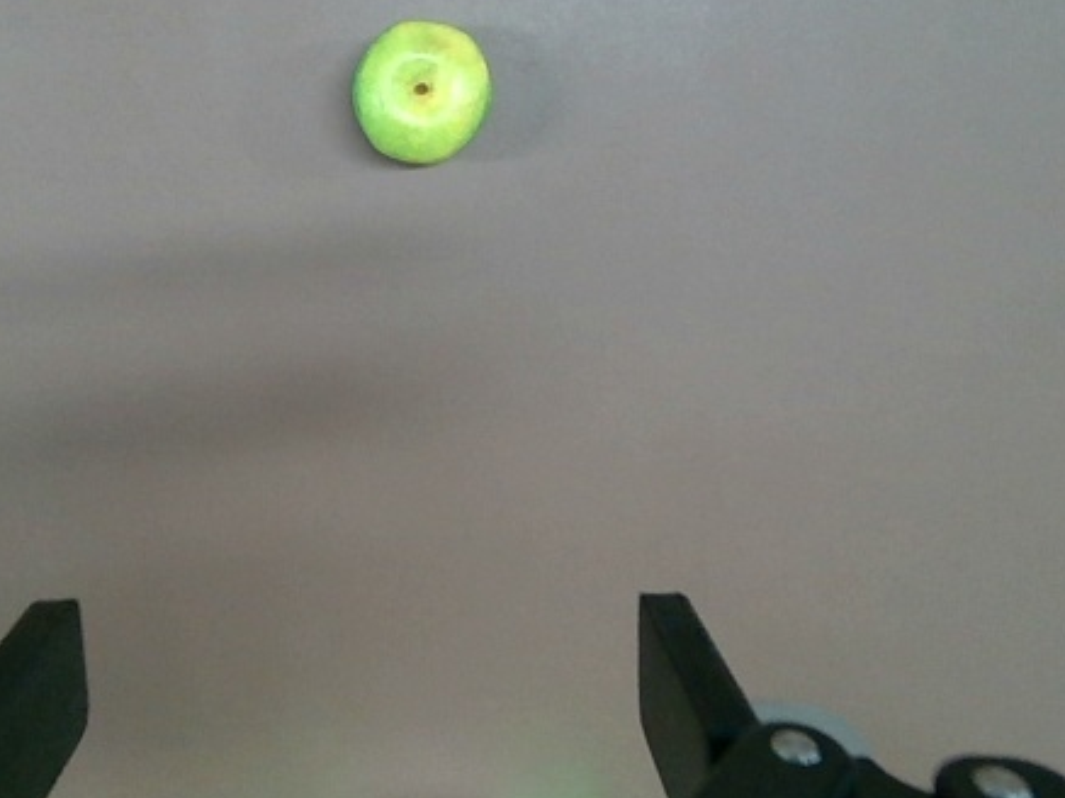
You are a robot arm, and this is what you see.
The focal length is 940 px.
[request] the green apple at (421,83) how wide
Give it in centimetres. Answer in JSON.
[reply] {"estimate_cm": 7.7}
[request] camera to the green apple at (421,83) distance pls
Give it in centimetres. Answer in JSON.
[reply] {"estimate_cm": 51.9}
